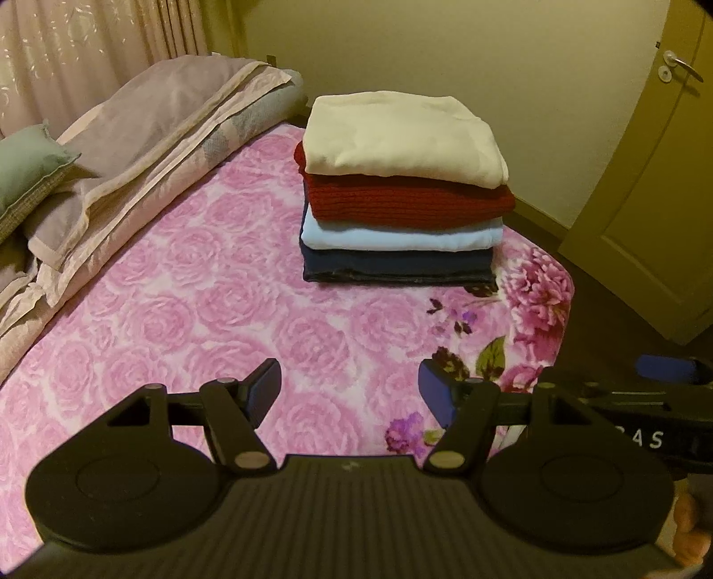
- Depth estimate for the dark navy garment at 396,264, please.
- 18.6 in
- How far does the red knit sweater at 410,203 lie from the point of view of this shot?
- 15.5 in
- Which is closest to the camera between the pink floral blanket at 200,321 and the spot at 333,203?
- The spot at 333,203
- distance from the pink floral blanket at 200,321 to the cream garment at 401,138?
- 15.6 in
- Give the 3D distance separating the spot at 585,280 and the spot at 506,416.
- 60.1 in
